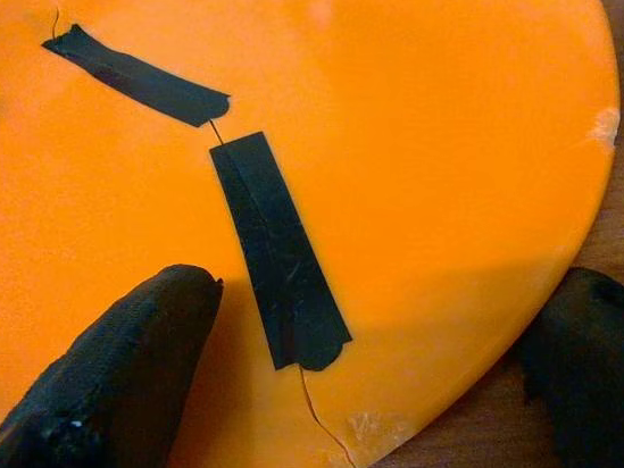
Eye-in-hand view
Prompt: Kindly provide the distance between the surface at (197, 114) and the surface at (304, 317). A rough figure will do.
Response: 3 inches.

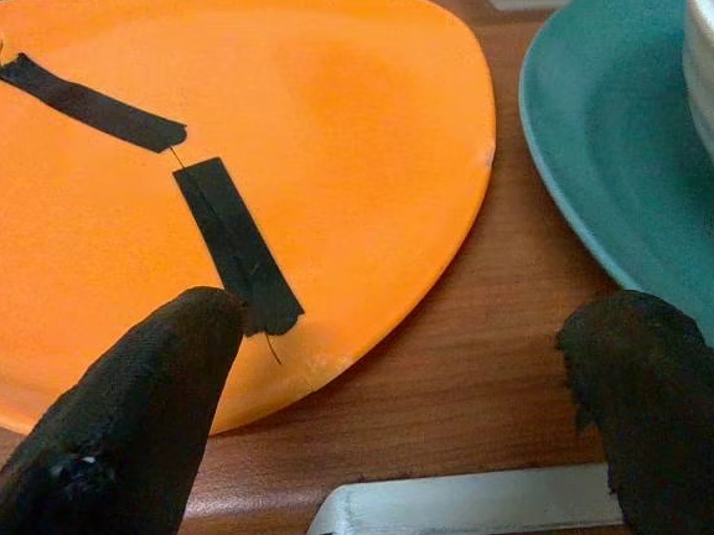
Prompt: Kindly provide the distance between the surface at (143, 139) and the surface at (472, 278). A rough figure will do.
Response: 5 inches.

